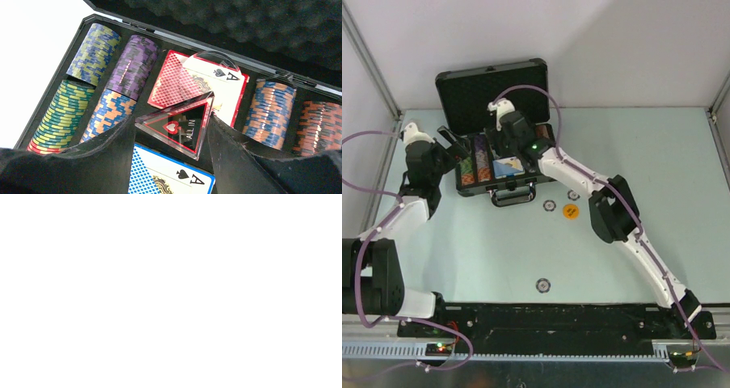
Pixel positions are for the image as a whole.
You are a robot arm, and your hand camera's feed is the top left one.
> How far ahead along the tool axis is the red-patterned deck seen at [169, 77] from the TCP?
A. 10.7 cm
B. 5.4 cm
B
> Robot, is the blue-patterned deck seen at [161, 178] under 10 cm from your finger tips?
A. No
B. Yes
B
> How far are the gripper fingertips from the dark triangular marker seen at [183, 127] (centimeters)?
1.9 cm
